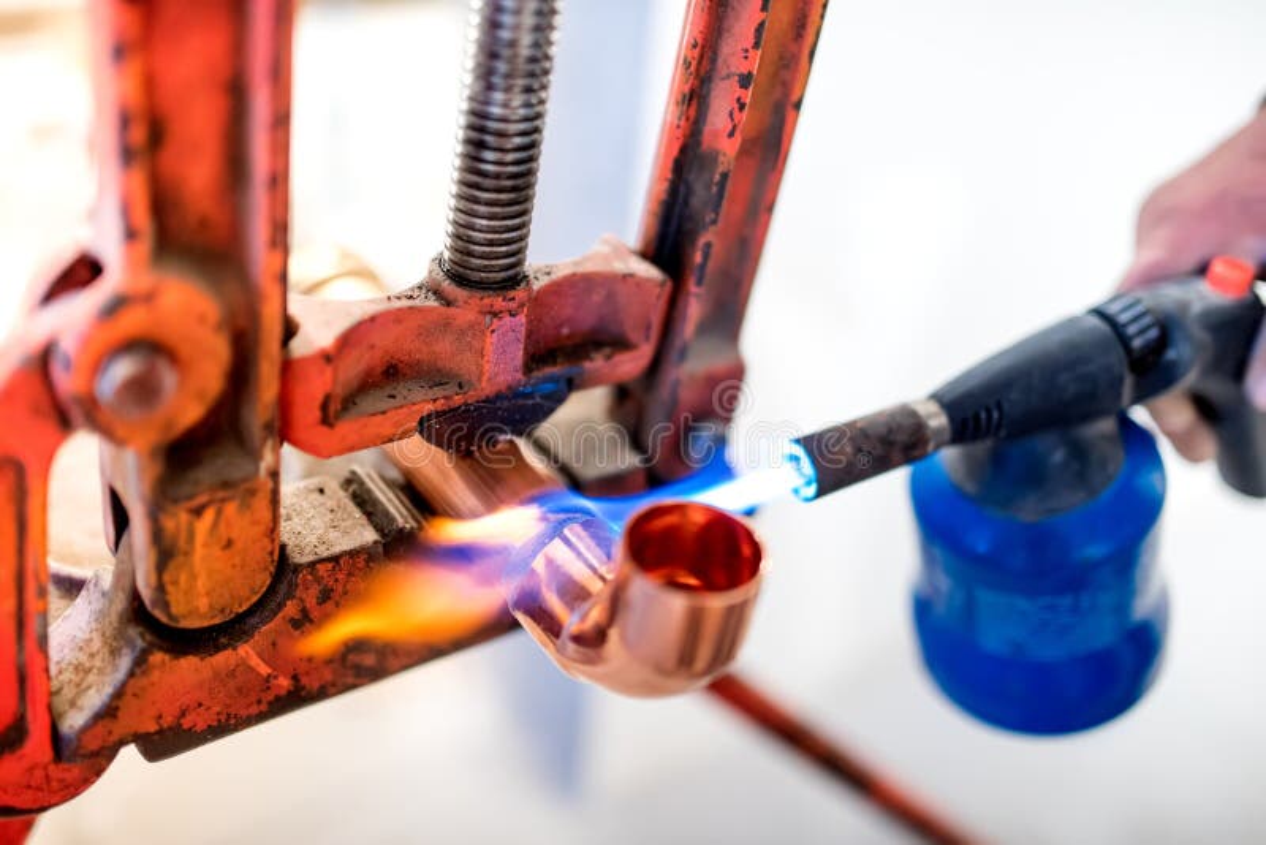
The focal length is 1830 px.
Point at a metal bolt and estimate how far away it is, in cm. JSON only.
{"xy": [136, 382], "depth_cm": 37.1}
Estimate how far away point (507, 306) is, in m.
0.438
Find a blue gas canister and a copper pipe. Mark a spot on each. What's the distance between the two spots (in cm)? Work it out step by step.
Blue gas canister: at (1043, 573), depth ≈ 54.7 cm
Copper pipe: at (606, 576), depth ≈ 42.5 cm
Gap in the image plane ≈ 12.9 cm
Depth gap = 54.7 - 42.5 = 12.2 cm
Distance = √(gap in the image plane² + depth gap²) = √(12.9² + 12.2²) = 17.8 cm
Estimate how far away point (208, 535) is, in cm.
40.8
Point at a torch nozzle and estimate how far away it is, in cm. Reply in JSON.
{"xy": [866, 447], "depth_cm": 46.2}
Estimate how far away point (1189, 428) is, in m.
0.597
